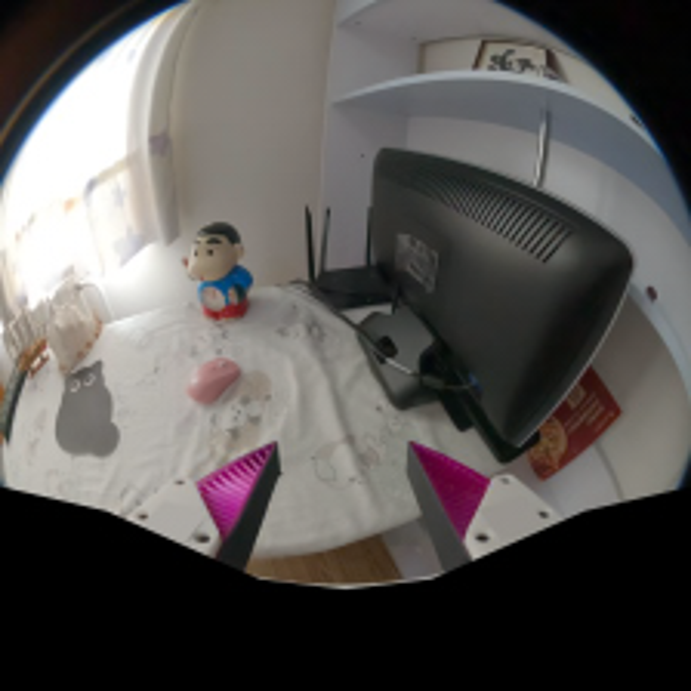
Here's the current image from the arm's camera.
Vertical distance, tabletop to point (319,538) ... 0 millimetres
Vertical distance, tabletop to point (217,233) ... 208 millimetres
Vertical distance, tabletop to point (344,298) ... 25 millimetres
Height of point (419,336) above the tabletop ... 101 millimetres
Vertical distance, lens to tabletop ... 392 millimetres
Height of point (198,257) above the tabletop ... 170 millimetres
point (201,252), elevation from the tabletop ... 181 millimetres
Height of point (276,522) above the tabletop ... 0 millimetres
